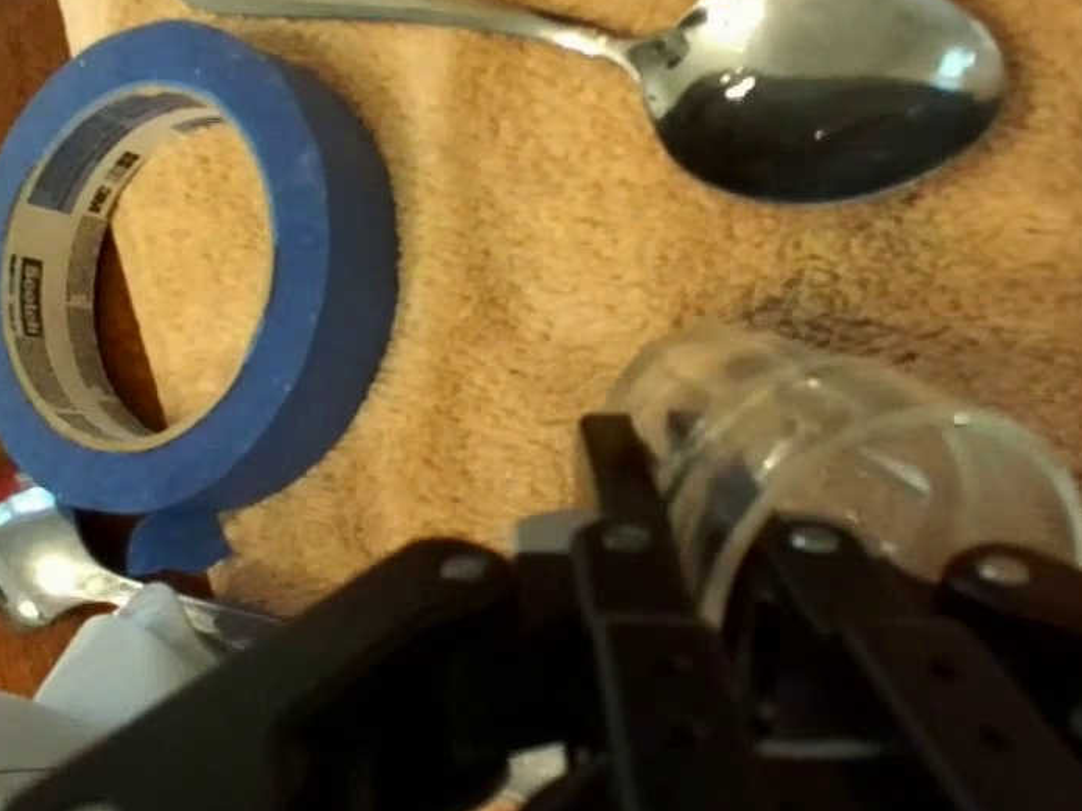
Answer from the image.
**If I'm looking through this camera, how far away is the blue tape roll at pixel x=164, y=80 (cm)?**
24.8 centimeters

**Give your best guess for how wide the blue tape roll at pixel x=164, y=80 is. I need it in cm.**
11.0 centimeters

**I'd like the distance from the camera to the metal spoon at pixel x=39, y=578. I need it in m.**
0.273 meters

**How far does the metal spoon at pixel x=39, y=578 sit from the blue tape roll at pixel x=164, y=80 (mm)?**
121 millimeters

